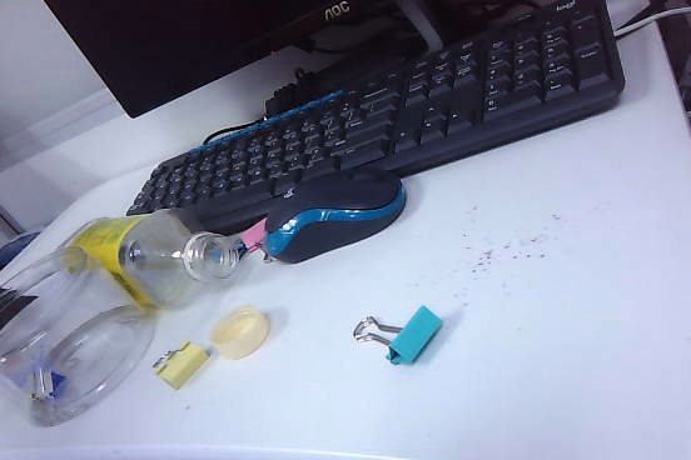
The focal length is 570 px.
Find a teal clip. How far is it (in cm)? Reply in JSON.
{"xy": [411, 335], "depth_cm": 24.6}
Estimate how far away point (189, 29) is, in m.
0.514
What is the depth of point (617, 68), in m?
0.330
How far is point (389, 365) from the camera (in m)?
0.256
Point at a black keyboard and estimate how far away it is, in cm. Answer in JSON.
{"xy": [399, 104], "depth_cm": 42.5}
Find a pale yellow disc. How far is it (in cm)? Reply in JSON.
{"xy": [242, 330], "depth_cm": 31.9}
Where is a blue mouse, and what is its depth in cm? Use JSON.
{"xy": [336, 216], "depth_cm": 34.2}
